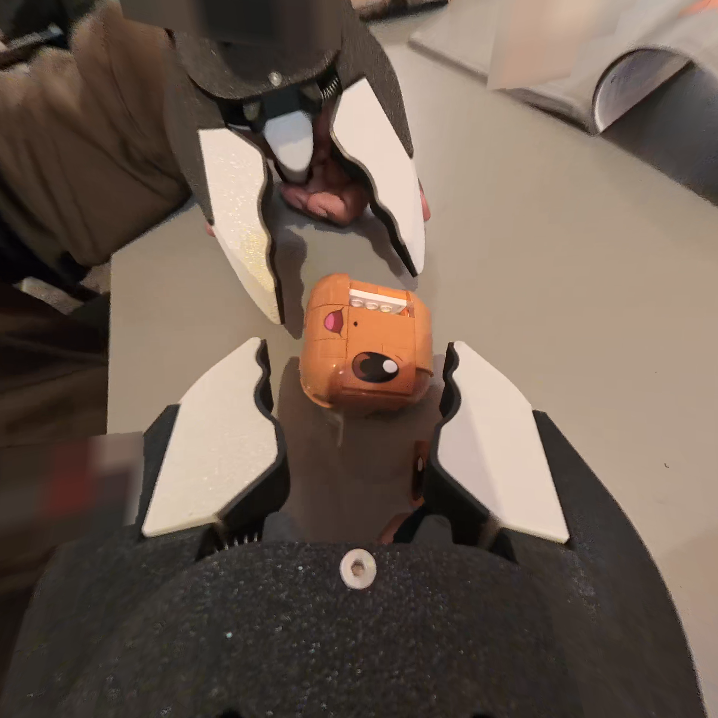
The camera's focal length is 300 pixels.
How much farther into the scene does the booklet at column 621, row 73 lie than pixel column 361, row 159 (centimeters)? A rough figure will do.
3cm.
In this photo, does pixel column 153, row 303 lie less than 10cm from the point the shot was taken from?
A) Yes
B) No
B)
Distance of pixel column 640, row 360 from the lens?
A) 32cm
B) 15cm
B)
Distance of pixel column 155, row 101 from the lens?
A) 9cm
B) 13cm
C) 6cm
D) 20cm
D)
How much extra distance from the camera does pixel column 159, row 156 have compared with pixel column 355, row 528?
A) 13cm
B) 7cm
B)
